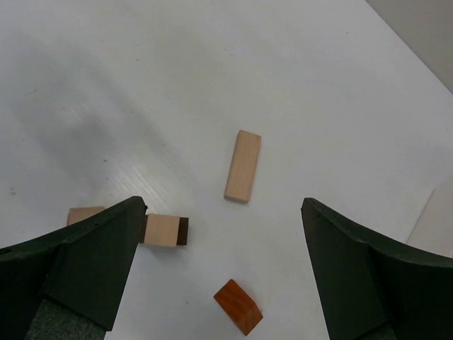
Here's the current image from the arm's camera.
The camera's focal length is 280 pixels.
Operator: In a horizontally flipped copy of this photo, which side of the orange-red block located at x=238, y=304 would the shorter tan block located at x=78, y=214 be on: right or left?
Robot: right
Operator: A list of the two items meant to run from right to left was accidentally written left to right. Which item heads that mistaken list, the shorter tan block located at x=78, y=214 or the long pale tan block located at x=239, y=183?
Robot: the shorter tan block
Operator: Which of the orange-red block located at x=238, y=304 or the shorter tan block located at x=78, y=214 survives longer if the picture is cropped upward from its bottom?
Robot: the shorter tan block
